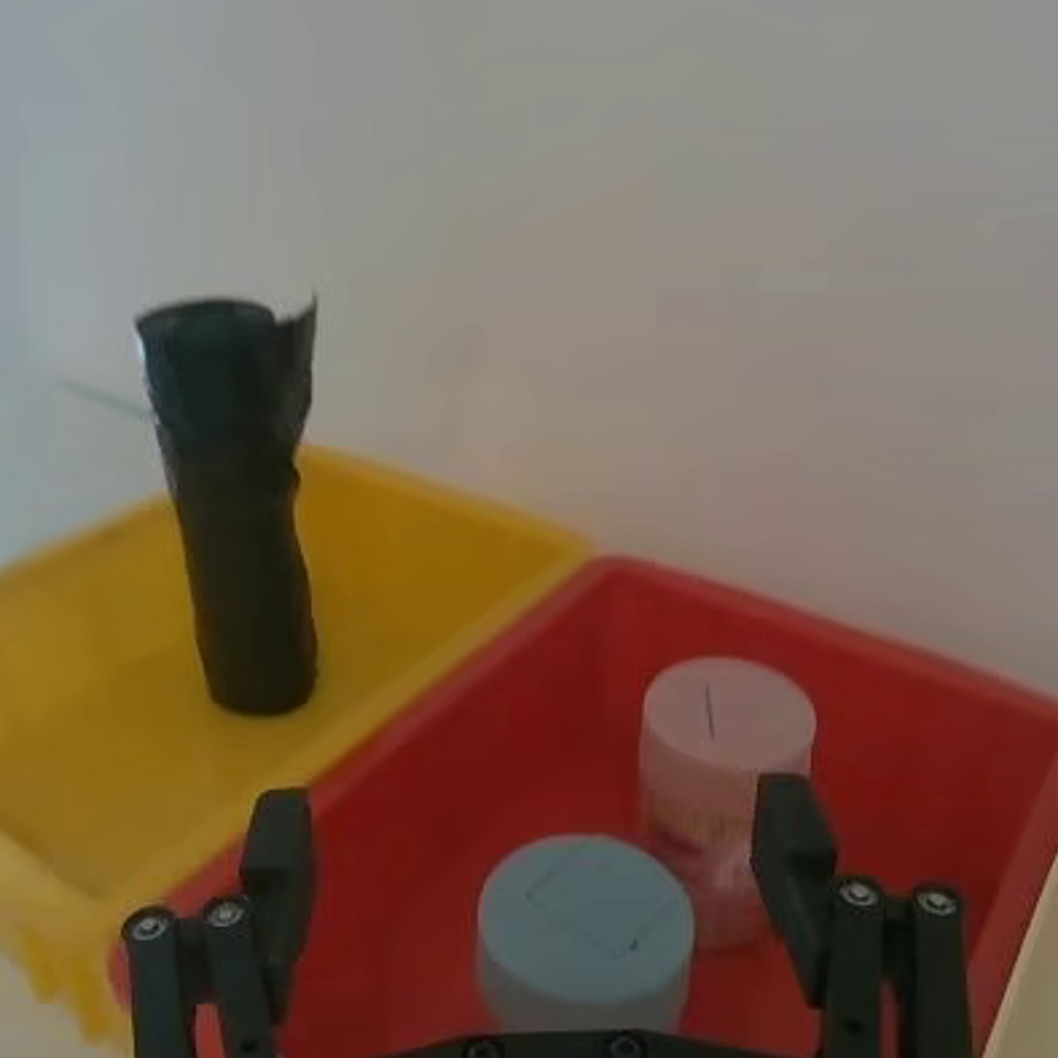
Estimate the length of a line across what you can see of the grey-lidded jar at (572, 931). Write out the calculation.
Actual span ≈ 5.1 cm
Opposite edges: (476, 931), (694, 931)
Span in the image = 694 - 476 = 218 px
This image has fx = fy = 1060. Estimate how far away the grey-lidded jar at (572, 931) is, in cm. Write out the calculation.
Distance = focal length · actual span / span in the image = 1060 · 5.1 / 218 = 24.8 cm
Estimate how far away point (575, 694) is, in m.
0.409
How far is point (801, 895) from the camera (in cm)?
15.0
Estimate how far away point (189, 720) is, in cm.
43.5
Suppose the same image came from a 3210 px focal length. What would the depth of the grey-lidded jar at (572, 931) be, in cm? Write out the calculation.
Distance = focal length · actual span / span in the image = 3210 · 5.1 / 218 = 75.1 cm
